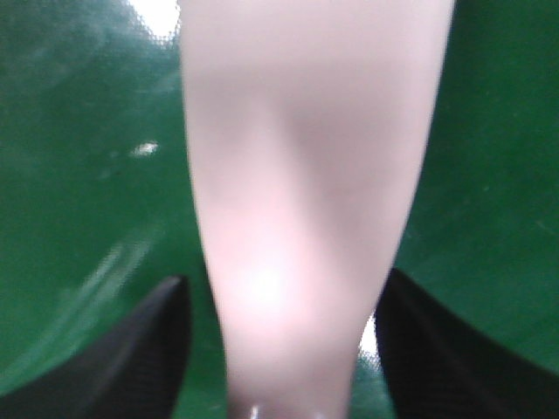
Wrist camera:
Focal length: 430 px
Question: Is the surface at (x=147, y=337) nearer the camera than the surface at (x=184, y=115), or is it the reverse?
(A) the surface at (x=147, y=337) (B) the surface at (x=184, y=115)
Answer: (A)

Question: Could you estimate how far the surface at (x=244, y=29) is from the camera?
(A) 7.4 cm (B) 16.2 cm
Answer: (A)

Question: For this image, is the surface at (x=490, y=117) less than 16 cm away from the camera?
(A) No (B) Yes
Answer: (B)

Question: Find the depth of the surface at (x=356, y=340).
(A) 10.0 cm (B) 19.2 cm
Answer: (A)

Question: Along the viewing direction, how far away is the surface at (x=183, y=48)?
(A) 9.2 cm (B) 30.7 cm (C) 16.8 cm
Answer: (A)

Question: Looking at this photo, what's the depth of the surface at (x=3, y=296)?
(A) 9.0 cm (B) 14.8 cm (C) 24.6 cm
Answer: (B)

